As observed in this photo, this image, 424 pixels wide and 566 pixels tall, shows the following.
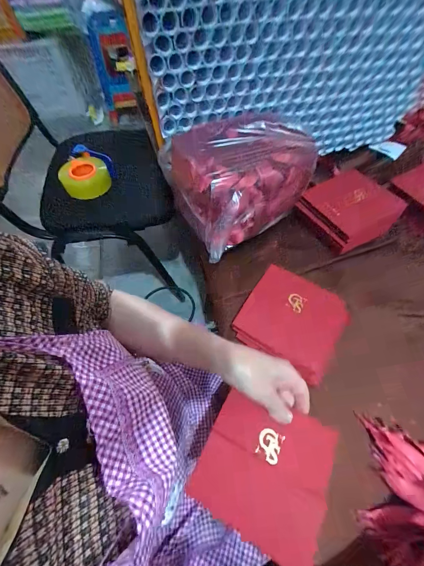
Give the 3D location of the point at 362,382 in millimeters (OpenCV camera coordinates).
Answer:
(309, 203, 498)

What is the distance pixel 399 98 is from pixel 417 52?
8.5cm

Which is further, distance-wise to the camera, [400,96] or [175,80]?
[400,96]

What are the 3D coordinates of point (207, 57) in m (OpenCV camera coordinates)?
(-0.007, -0.411, 0.444)

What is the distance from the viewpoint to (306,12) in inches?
16.10

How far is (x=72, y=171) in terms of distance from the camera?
0.68m

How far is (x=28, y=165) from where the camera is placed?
0.70m

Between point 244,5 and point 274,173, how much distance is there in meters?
0.23

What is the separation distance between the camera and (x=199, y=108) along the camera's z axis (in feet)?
1.63

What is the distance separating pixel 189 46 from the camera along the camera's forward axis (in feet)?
1.27

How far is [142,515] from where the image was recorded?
0.18 meters

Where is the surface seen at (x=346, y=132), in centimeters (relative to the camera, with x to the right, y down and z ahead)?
(33.6, -37.5, 60.5)

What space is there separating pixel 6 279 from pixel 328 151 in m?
0.74

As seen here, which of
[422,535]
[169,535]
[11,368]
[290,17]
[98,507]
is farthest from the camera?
[290,17]

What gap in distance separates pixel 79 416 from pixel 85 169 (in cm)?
68.8

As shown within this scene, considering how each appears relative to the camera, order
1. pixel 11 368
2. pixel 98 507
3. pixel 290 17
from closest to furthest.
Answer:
1. pixel 11 368
2. pixel 98 507
3. pixel 290 17

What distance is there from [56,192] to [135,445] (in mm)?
752

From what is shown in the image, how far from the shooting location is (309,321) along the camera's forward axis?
0.41 metres

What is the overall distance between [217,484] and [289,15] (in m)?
0.71

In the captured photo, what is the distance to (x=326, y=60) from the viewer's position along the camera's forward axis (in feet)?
1.55

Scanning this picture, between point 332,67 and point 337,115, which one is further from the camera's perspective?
point 337,115

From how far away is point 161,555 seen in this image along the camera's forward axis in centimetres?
30.8

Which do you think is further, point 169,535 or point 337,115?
point 337,115
